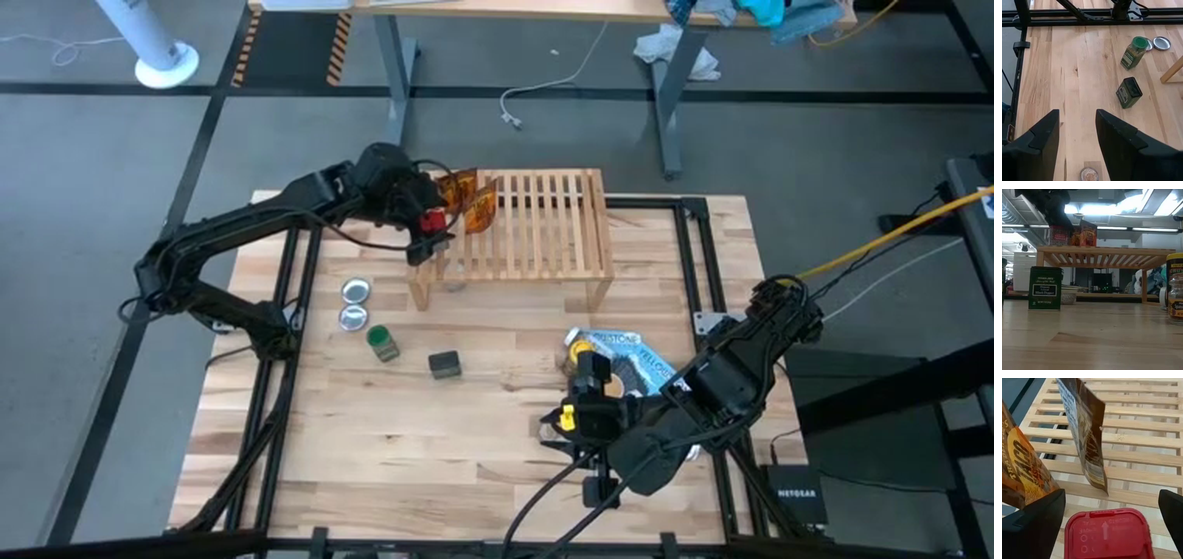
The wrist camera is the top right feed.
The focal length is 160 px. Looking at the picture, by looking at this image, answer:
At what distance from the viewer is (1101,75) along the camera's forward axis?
1.786 feet

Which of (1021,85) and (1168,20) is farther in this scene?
(1168,20)

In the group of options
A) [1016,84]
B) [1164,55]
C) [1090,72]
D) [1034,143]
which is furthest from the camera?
[1164,55]

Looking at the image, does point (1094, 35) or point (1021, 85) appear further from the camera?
point (1094, 35)

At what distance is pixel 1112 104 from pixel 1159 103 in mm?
139

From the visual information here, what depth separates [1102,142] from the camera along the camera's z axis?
0.329ft

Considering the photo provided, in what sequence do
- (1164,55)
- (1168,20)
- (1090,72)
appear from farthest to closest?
(1168,20)
(1164,55)
(1090,72)

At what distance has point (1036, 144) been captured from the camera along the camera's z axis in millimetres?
59

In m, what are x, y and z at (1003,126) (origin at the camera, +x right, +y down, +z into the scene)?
(-0.218, 0.089, 0.371)

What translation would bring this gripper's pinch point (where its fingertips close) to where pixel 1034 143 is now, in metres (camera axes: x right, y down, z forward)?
(-0.013, 0.002, -0.049)

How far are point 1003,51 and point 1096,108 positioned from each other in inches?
50.23

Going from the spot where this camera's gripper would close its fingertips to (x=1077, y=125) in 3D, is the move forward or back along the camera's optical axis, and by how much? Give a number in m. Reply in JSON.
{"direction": "forward", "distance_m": 0.347}

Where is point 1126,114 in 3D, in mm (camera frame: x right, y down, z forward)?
(94, 70, 494)

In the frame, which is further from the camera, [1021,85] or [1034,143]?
[1021,85]

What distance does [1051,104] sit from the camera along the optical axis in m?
0.473

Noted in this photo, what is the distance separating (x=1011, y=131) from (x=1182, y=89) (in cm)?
51.9

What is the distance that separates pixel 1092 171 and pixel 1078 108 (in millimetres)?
169

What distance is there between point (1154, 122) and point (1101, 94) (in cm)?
16.4

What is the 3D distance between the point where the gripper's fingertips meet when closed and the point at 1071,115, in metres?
0.365

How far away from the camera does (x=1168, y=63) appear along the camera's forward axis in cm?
60.5

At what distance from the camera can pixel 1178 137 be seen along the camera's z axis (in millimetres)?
486

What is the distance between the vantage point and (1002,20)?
0.580 meters

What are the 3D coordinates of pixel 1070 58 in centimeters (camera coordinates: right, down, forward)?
(-7.6, -10.9, 55.9)

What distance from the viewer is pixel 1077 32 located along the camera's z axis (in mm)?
617

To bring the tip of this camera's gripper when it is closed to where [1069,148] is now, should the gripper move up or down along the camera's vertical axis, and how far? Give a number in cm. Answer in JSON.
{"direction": "down", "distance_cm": 13.4}

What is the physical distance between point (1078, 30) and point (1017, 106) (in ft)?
1.195

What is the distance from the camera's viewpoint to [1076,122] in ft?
1.509
